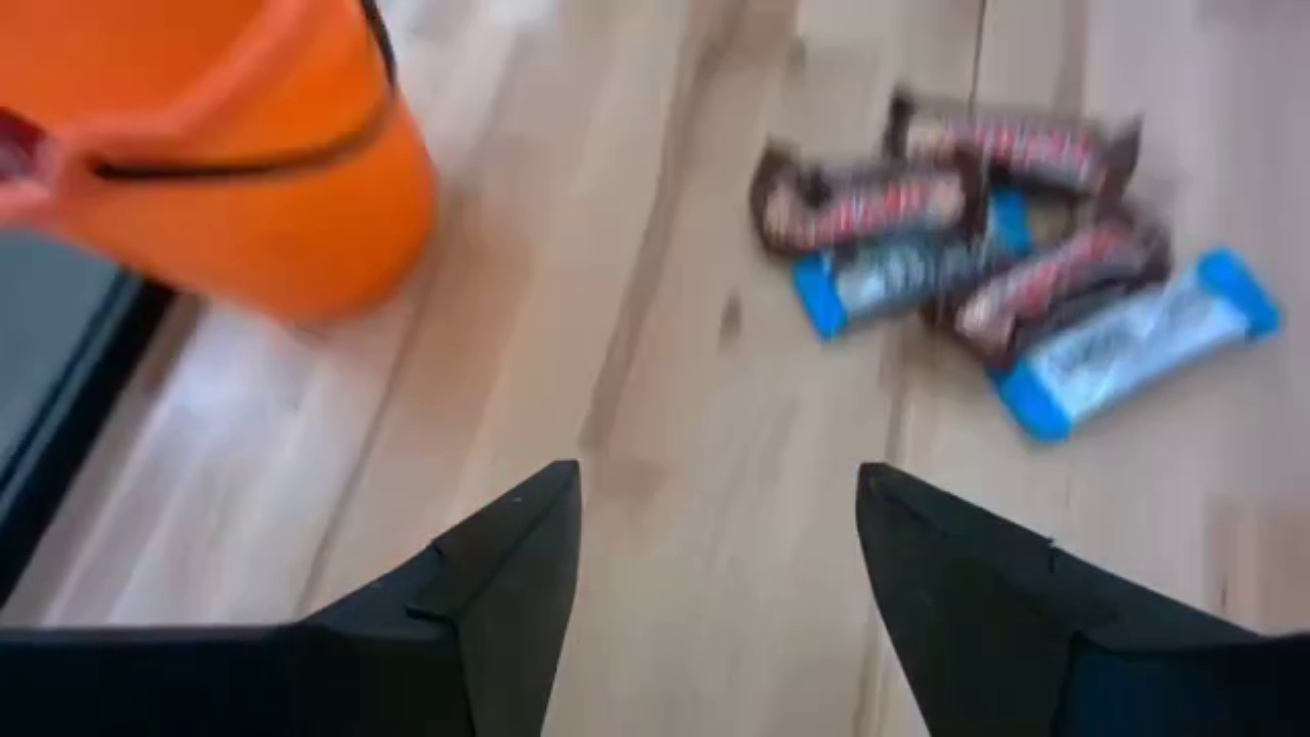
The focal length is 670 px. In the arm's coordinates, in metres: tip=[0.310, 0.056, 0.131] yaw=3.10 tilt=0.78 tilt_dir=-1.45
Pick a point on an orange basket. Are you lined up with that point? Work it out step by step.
Orange basket: pixel (207, 152)
Spot straight below the gripper: (755, 586)
Offset right in the picture ~ -0.138 m
Offset up in the picture ~ 0.103 m
Picture right, in the arm's axes = (cos(yaw), sin(yaw)) = (cos(3.10), sin(3.10)) = (-0.999, 0.042)
Picture up, in the arm's axes = (-sin(yaw), cos(yaw)) = (-0.042, -0.999)
Move = offset right * picture right + offset up * picture up = -0.138 * (-0.999, 0.042) + 0.103 * (-0.042, -0.999) = (0.134, -0.109) m
Goal = tip + move = (0.310, 0.056) + (0.134, -0.109) = (0.444, -0.053) m
Length of the move = sqrt(0.134**2 + (-0.109)**2) = 0.173 m
Lined up (within 0.02 m)? 0.173 >= 0.02, so no
